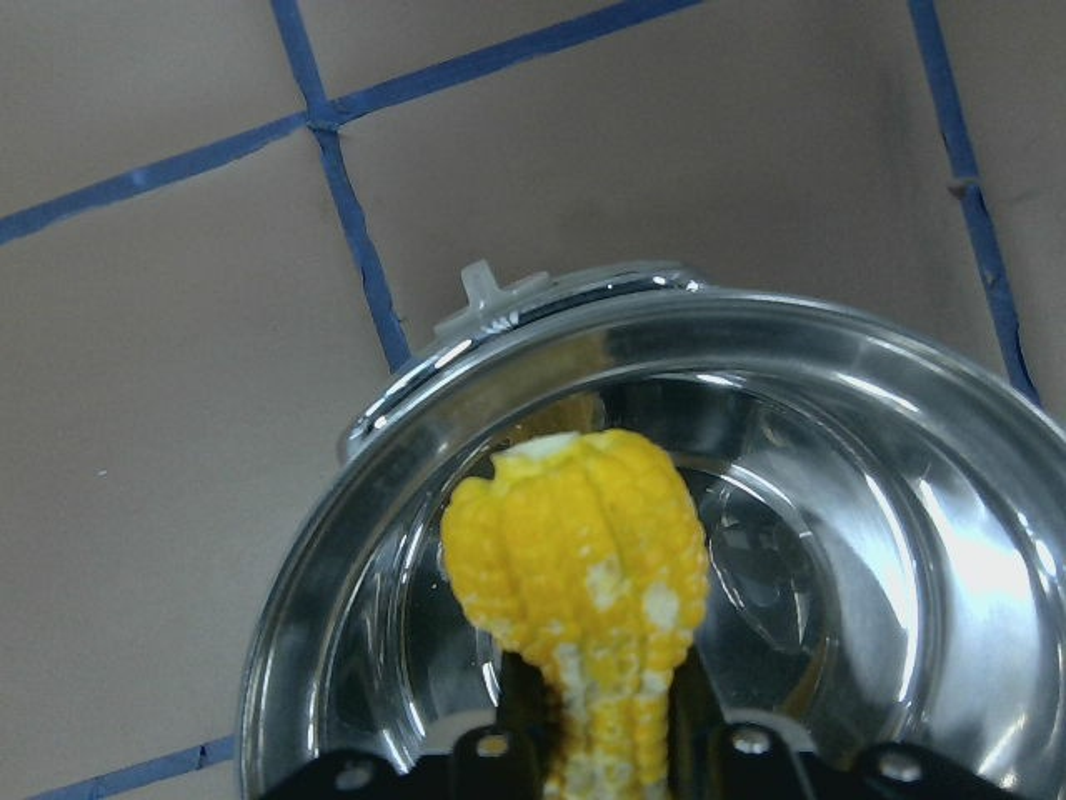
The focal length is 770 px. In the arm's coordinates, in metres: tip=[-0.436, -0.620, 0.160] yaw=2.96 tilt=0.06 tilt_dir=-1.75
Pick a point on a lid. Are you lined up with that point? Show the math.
Lid: at (878, 484)
Where the gripper would land: (597, 680)
Offset right in the picture: about 0.102 m
Offset up in the picture: about 0.023 m
Picture right, in the arm's axes = (cos(yaw), sin(yaw)) = (cos(2.96), sin(2.96)) = (-0.984, 0.181)
Picture up, in the arm's axes = (-sin(yaw), cos(yaw)) = (-0.181, -0.984)
Move = offset right * picture right + offset up * picture up = 0.102 * (-0.984, 0.181) + 0.023 * (-0.181, -0.984) = (-0.105, -0.004) m
Goal = tip + move = (-0.436, -0.620) + (-0.105, -0.004) = (-0.541, -0.624) m
Length of the move = sqrt((-0.105)^2 + (-0.004)^2) = 0.105 m
Lined up (within 0.02 m)? 0.105 >= 0.02, so no
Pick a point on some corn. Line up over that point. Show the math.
Corn: at (575, 554)
Where the gripper would land: (597, 680)
Offset right in the picture: about -0.005 m
Offset up in the picture: about 0.033 m
Picture right, in the arm's axes = (cos(yaw), sin(yaw)) = (cos(2.96), sin(2.96)) = (-0.984, 0.181)
Picture up, in the arm's axes = (-sin(yaw), cos(yaw)) = (-0.181, -0.984)
Move = offset right * picture right + offset up * picture up = -0.005 * (-0.984, 0.181) + 0.033 * (-0.181, -0.984) = (-0.001, -0.033) m
Goal = tip + move = (-0.436, -0.620) + (-0.001, -0.033) = (-0.437, -0.653) m
Length of the move = sqrt((-0.001)^2 + (-0.033)^2) = 0.033 m
Lined up before moving (within 0.02 m)? 0.033 >= 0.02, so no
